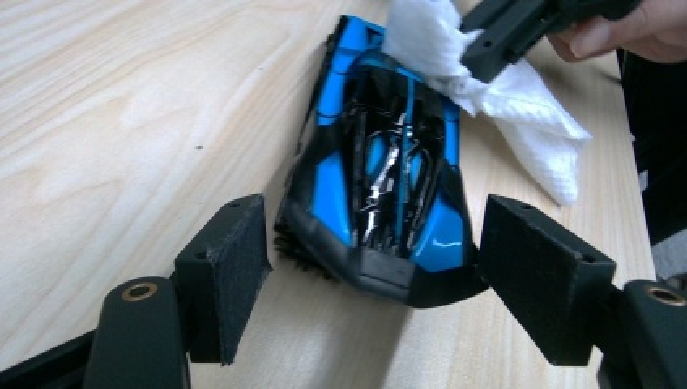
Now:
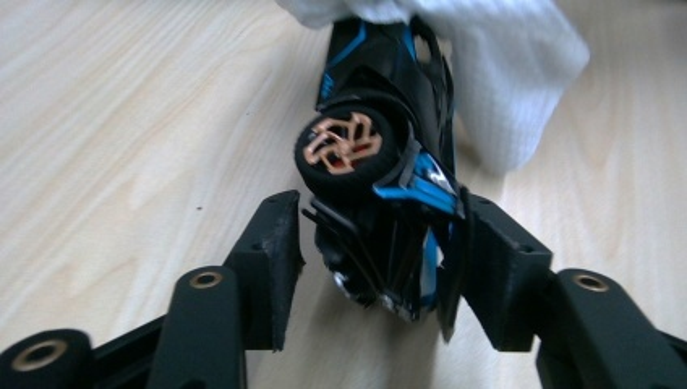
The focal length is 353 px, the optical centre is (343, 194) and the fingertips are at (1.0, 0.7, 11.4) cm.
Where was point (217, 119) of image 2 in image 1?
[229, 64]
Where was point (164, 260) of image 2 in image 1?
[154, 190]
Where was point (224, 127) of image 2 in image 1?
[235, 74]
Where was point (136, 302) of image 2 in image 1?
[118, 226]
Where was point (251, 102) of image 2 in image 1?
[266, 59]
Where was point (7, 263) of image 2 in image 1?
out of view
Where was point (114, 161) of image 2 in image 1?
[107, 71]
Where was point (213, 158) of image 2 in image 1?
[219, 100]
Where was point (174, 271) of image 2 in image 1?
[163, 204]
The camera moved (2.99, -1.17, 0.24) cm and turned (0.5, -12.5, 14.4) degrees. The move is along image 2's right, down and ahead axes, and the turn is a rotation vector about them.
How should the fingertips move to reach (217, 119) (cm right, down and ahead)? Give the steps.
Same point in image 1: (229, 64)
Lens distortion: small
Corrected for the turn = (229, 64) rotated by (-0.5, 12.5, -14.4) degrees = (283, 95)
Parallax in x = 283 - 217 = 66 px
Pixels from centre = 283 - 343 = -60 px
Depth = (focal length * move right - pixels from centre * move ahead) / parallax = (353 * 2.99 - (-60) * 0.24) / 66 = (1055.47 - (-14.4)) / 66 = 1069.87 / 66 = 16.2 cm
Right of the camera = (x - centre x) * depth / focal length = (217 - 343) * 16.2 / 353 = -5.8 cm
Down from the camera = (y - centre y) * depth / focal length = (119 - 194) * 16.2 / 353 = -3.4 cm
From the fingertips = (right, down, depth) - fingertips = (-5.8, -3.4, 16.2) - (1.0, 0.7, 11.4) = (-6.8, -4.1, 4.8) cm
Between the fingers? no
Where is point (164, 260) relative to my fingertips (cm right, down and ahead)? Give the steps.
Same point in image 1: (154, 190)
Lens distortion: small
Corrected for the turn = (154, 190) rotated by (-0.5, 12.5, -14.4) degrees = (248, 227)
Parallax in x = 248 - 164 = 84 px
Pixels from centre = 248 - 343 = -95 px
Depth = (focal length * move right - pixels from centre * move ahead) / parallax = (353 * 2.99 - (-95) * 0.24) / 84 = (1055.47 - (-22.8)) / 84 = 1078.27 / 84 = 12.8 cm
Right of the camera = (x - centre x) * depth / focal length = (164 - 343) * 12.8 / 353 = -6.5 cm
Down from the camera = (y - centre y) * depth / focal length = (260 - 194) * 12.8 / 353 = 2.4 cm
From the fingertips = (right, down, depth) - fingertips = (-6.5, 2.4, 12.8) - (1.0, 0.7, 11.4) = (-7.5, 1.7, 1.4) cm
Between the fingers? no
